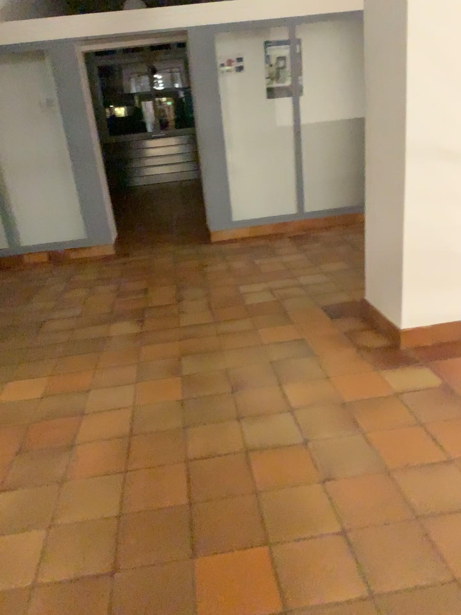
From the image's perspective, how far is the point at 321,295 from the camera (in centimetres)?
375

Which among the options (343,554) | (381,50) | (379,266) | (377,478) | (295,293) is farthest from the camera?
(295,293)

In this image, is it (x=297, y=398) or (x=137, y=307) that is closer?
(x=297, y=398)

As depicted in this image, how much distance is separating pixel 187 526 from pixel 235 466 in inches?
13.6

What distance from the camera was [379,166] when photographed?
9.26 feet

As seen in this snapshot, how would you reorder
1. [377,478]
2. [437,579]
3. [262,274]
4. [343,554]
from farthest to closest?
[262,274]
[377,478]
[343,554]
[437,579]

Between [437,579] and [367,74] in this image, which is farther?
[367,74]

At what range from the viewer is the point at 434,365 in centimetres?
260

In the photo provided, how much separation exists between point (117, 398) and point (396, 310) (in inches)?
63.4

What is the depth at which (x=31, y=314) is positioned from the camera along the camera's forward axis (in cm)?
401

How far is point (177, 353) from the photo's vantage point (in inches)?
122

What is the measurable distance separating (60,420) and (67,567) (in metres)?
0.95

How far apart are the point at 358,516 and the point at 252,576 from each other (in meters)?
0.42

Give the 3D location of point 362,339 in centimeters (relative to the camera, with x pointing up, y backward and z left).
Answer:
(-22, -300, -79)

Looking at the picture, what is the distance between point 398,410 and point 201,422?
35.4 inches

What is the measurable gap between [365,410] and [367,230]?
1.23 meters

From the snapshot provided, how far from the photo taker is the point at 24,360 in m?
3.22

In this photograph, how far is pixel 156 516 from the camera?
1.83 m

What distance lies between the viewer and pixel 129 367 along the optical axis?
9.73 ft

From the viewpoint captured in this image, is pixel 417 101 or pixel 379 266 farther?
pixel 379 266

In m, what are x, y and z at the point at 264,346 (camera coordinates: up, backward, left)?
(-0.27, -3.06, -0.21)

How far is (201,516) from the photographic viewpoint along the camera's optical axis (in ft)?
5.94

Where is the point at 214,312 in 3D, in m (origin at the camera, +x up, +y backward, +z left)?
(-0.08, -3.67, 0.11)
